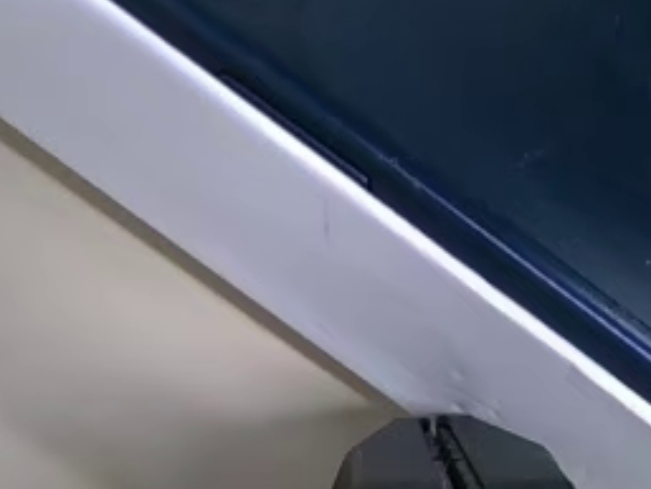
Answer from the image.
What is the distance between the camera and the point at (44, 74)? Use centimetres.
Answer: About 9.3 centimetres.
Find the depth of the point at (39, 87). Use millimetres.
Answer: Depth: 94 millimetres.
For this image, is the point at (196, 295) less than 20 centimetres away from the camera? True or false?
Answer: true
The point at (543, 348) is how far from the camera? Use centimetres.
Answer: Close to 8.7 centimetres.
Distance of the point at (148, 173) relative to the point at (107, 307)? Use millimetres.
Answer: The distance is about 14 millimetres.
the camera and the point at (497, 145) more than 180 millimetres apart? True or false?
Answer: false
